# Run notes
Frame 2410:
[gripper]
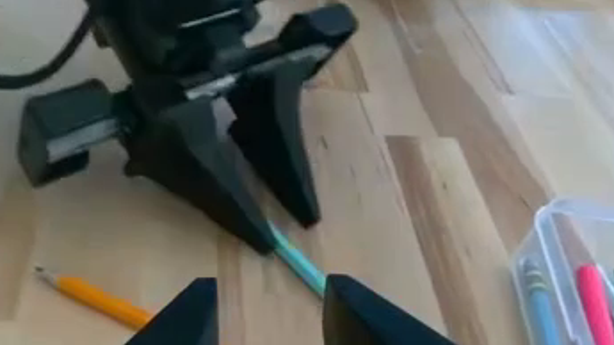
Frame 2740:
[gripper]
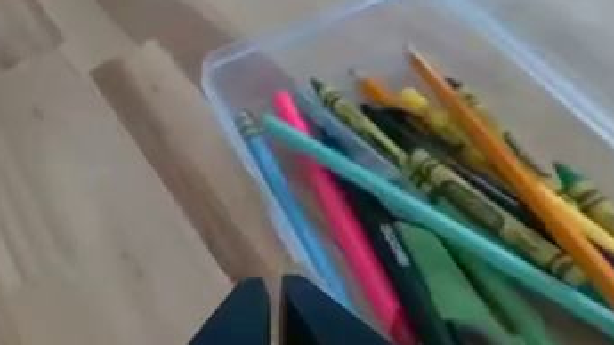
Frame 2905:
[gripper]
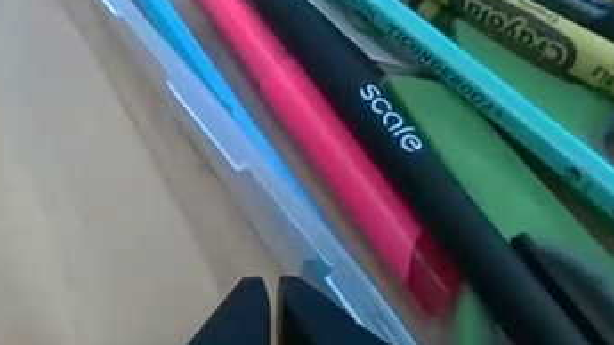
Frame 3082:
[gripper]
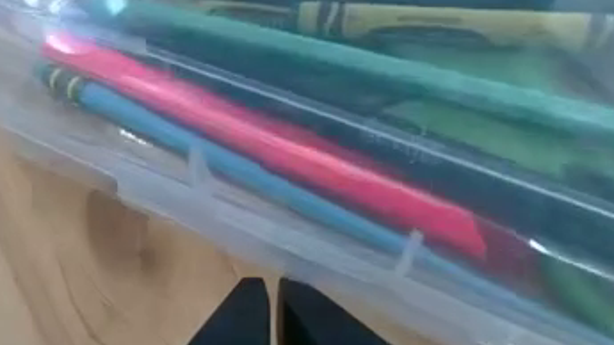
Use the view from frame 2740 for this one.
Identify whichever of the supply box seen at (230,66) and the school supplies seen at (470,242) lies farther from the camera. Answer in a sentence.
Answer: The supply box sits farther back.
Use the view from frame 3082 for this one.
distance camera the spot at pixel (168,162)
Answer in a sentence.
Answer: The camera is 15.0 cm from the spot at pixel (168,162).
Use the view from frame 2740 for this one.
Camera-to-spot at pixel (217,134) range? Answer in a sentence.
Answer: It's 29.1 cm away.
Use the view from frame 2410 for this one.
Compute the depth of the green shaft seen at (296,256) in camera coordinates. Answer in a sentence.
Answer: Its depth is about 26.8 cm.
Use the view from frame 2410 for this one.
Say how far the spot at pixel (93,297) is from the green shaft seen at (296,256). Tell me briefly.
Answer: Just about 9.3 cm.
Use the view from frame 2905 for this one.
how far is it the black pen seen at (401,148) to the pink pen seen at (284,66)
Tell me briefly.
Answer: Roughly 3.6 cm.
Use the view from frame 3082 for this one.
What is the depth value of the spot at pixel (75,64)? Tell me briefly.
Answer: Looks like 16.3 cm.
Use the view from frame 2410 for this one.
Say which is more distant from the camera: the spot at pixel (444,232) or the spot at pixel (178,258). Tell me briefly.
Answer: The spot at pixel (444,232), by depth.
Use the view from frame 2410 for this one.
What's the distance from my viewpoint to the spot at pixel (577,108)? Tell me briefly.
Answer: Close to 41.2 cm.
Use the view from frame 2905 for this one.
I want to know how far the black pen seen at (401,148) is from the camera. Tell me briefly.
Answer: 13.2 cm, roughly.
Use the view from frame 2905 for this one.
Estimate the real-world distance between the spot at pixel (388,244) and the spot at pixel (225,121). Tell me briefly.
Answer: About 4.8 cm, straight-line.
